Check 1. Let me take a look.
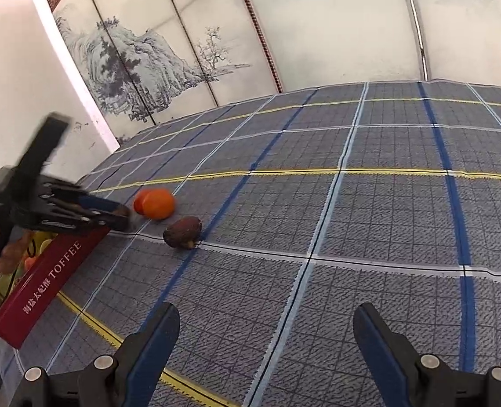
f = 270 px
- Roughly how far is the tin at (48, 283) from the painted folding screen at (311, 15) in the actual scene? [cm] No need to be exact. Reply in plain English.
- The distance is about 90 cm.
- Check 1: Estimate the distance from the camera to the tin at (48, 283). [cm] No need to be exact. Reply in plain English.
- Roughly 26 cm from the viewpoint.
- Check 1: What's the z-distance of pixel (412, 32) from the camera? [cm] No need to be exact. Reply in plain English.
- Somewhere near 56 cm.
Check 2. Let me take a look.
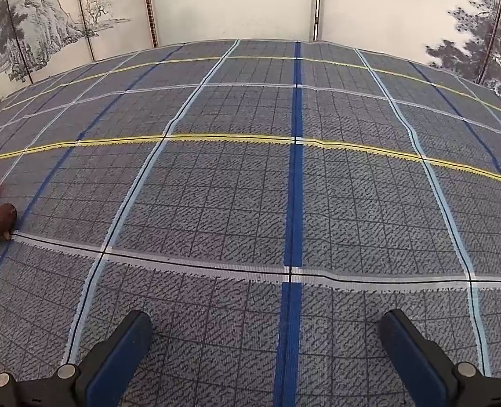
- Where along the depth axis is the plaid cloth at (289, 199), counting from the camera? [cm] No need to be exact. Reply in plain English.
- It's about 16 cm away.
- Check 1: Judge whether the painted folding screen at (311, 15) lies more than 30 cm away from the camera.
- Yes
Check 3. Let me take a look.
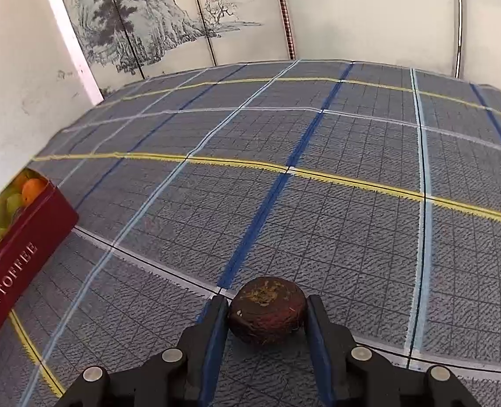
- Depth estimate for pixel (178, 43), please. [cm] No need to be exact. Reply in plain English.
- I'd estimate 109 cm.
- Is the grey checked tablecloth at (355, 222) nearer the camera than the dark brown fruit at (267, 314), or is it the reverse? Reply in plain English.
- That's the dark brown fruit.
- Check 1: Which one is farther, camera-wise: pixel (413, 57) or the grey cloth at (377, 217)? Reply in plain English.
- Pixel (413, 57) is the more distant one.
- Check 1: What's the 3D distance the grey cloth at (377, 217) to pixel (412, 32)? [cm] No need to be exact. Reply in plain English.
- Best guess: 74 cm.
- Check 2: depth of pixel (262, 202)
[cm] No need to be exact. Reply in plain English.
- Roughly 16 cm.
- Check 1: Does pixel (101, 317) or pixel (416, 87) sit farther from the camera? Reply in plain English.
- Pixel (416, 87) is farther.
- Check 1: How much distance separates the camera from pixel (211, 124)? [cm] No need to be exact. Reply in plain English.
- Estimated at 56 cm.
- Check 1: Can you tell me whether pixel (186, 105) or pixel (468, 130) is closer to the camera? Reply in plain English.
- Pixel (468, 130) is closer.
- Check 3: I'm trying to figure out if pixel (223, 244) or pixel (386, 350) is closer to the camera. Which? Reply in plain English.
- Should be pixel (386, 350).
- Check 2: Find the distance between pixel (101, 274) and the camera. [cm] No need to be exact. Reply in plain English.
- Its depth is about 13 cm.
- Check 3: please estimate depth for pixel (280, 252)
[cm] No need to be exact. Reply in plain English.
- The camera is 15 cm from pixel (280, 252).
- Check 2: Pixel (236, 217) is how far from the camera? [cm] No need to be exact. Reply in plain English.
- Estimated at 15 cm.
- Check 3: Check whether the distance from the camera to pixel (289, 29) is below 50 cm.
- No
